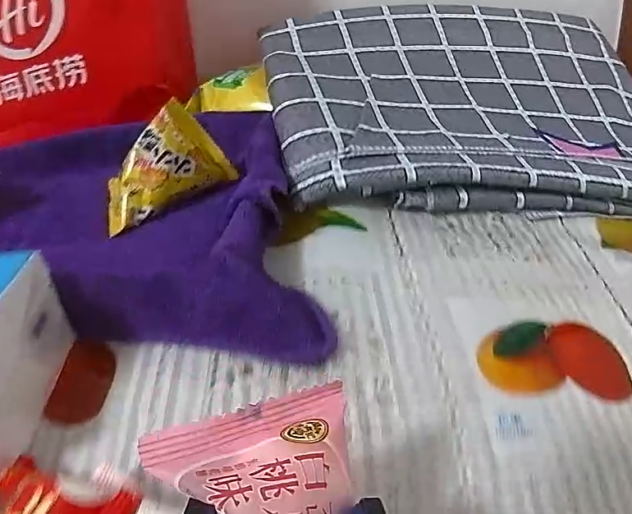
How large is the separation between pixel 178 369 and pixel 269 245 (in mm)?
98

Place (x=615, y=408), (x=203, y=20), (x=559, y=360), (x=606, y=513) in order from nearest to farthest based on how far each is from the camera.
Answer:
(x=606, y=513) < (x=615, y=408) < (x=559, y=360) < (x=203, y=20)

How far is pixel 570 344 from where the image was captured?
222 mm

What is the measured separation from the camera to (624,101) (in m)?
0.40

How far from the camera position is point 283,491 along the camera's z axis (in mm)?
106

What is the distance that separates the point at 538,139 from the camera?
35.5cm

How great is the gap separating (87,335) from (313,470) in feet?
0.53

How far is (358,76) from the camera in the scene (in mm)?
388

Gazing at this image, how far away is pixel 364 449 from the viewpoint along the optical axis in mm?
176

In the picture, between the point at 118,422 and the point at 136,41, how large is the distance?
0.980 feet

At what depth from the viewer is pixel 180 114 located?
1.009ft

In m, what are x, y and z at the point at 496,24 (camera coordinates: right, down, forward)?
(0.166, -0.226, 0.419)

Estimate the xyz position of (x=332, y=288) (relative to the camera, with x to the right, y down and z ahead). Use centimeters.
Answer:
(0.8, 1.6, 25.4)

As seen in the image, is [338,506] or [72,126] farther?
[72,126]

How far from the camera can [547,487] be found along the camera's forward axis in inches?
6.28

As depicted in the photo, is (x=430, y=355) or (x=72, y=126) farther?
(x=72, y=126)

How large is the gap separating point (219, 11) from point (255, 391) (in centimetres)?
39.4

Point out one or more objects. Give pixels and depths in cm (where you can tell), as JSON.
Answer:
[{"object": "towel", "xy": [144, 268]}, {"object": "folded grey checked cloth", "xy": [464, 104], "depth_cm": 37.6}, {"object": "fruit-print tablecloth", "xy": [563, 498], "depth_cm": 15.5}]
